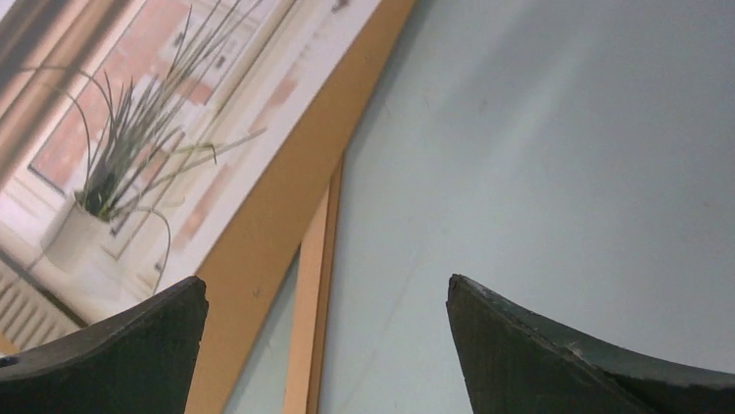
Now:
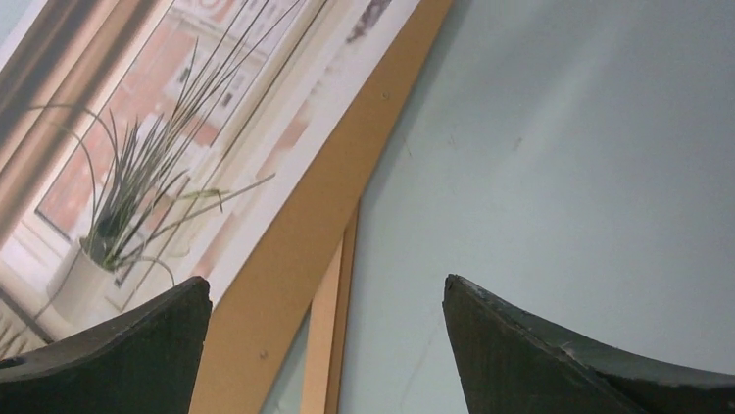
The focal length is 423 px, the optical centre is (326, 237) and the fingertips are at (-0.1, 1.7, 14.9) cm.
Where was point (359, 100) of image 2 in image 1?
[344, 62]
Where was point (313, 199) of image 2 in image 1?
[301, 150]
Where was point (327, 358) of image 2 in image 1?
[316, 292]
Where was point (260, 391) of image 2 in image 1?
[253, 327]
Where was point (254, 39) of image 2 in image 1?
[246, 7]
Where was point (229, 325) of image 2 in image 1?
[224, 268]
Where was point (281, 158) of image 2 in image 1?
[272, 114]
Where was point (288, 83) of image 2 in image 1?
[278, 47]
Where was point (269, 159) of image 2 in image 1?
[260, 115]
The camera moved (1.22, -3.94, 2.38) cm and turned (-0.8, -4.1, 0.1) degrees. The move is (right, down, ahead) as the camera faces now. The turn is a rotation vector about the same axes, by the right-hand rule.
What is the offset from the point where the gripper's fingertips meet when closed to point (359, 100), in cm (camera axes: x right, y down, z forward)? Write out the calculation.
Same point in image 1: (344, 62)
Lens distortion: small
Corrected for the turn = (344, 62) rotated by (0.8, 4.1, -0.1) degrees = (374, 54)
Parallax in y = 54 - 100 = -46 px
Pixels from centre = 54 - 237 = -183 px
Depth = (focal length * move down - pixels from centre * move ahead) / parallax = (423 * (-3.94) - (-183) * 2.38) / (-46) = (-1666.62 - (-435.54)) / (-46) = -1231.08 / (-46) = 26.8 cm
Right of the camera = (x - centre x) * depth / focal length = (359 - 326) * 26.8 / 423 = 2.1 cm
Down from the camera = (y - centre y) * depth / focal length = (100 - 237) * 26.8 / 423 = -8.7 cm
From the fingertips = (right, down, depth) - fingertips = (2.1, -8.7, 26.8) - (-0.1, 1.7, 14.9) = (2.2, -10.4, 11.9) cm
Would closing now pinch that exact spot? no
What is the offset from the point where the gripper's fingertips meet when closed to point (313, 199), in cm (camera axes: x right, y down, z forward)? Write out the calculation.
Same point in image 1: (301, 150)
Lens distortion: small
Corrected for the turn = (301, 150) rotated by (0.8, 4.1, -0.1) degrees = (331, 144)
Parallax in y = 144 - 199 = -55 px
Pixels from centre = 144 - 237 = -93 px
Depth = (focal length * move down - pixels from centre * move ahead) / parallax = (423 * (-3.94) - (-93) * 2.38) / (-55) = (-1666.62 - (-221.34)) / (-55) = -1445.28 / (-55) = 26.3 cm
Right of the camera = (x - centre x) * depth / focal length = (313 - 326) * 26.3 / 423 = -0.8 cm
Down from the camera = (y - centre y) * depth / focal length = (199 - 237) * 26.3 / 423 = -2.4 cm
From the fingertips = (right, down, depth) - fingertips = (-0.8, -2.4, 26.3) - (-0.1, 1.7, 14.9) = (-0.7, -4.1, 11.4) cm
Would closing now pinch that exact spot? no
